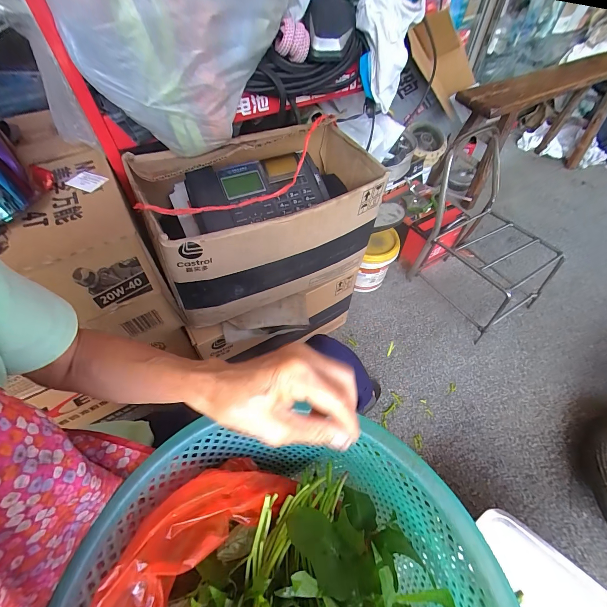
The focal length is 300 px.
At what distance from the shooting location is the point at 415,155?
0.996m

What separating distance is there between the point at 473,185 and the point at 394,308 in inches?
24.27

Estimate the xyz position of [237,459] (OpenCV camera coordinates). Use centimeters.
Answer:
(-7.6, 17.9, 34.8)

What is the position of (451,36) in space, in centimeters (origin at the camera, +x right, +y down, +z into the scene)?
(42.1, -75.9, 85.8)

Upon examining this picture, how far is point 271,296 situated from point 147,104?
354 millimetres

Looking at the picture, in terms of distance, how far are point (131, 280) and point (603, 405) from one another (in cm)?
106.0

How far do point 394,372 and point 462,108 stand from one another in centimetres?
95.0

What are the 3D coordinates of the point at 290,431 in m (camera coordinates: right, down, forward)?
(-0.010, 0.097, 0.228)

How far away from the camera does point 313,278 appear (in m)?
0.624

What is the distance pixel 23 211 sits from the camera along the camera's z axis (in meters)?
0.438

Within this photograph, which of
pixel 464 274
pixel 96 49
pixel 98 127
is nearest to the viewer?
pixel 96 49

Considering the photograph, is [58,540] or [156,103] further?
[156,103]

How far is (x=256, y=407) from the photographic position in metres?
0.223

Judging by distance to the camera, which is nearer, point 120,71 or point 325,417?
point 325,417

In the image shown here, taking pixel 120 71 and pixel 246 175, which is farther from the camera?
pixel 246 175

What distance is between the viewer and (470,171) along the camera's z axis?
1.250 m

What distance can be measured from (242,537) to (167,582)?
0.241 ft

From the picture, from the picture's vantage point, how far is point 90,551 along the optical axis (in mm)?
261

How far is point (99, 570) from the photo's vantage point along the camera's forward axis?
0.268 meters

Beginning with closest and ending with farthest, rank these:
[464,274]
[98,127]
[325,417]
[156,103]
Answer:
1. [325,417]
2. [156,103]
3. [98,127]
4. [464,274]

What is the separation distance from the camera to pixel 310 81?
0.561 metres

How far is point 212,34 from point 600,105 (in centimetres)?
154.2

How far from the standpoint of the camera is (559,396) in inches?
29.52
